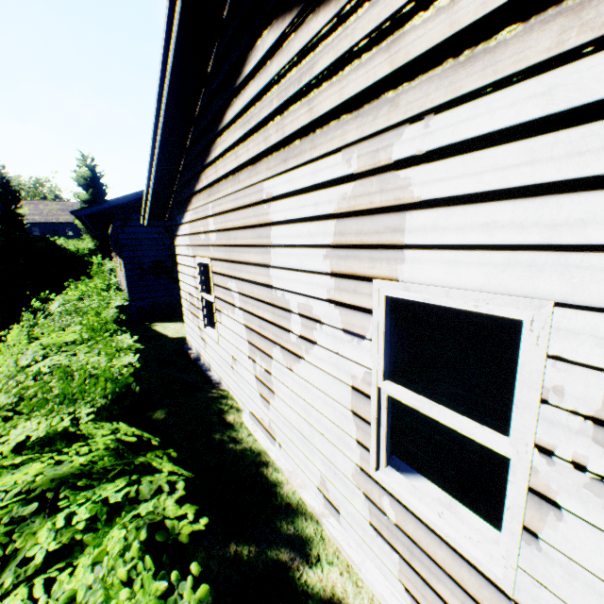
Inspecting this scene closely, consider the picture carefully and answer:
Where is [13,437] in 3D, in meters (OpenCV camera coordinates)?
(-2.05, 0.96, 2.15)

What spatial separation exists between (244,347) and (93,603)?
342 centimetres

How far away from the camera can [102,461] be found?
2.18 m

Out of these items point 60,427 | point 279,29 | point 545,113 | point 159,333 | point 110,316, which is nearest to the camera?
point 545,113

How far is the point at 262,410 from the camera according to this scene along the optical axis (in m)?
4.31

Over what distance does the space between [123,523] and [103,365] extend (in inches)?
70.8

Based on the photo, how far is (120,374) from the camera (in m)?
2.75

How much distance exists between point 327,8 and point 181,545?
4.50 metres

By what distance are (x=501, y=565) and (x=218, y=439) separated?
3405 mm

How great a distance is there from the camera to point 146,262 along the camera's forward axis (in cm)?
1198

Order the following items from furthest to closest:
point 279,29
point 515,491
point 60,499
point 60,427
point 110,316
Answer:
1. point 110,316
2. point 279,29
3. point 60,499
4. point 60,427
5. point 515,491

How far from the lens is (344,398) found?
2629mm

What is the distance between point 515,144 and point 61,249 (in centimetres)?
1300

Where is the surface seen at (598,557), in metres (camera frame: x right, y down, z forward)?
(1.25, 1.08, 1.28)

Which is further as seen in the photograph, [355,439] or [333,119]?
[355,439]

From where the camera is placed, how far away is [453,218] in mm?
1602

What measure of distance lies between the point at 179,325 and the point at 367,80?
11051 mm

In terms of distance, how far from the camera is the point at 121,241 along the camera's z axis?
11.4 metres

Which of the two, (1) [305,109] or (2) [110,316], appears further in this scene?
(2) [110,316]

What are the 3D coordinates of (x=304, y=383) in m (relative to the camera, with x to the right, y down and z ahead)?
(0.02, 0.86, 3.20)

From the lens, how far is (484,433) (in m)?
1.61

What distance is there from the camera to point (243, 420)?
477 centimetres
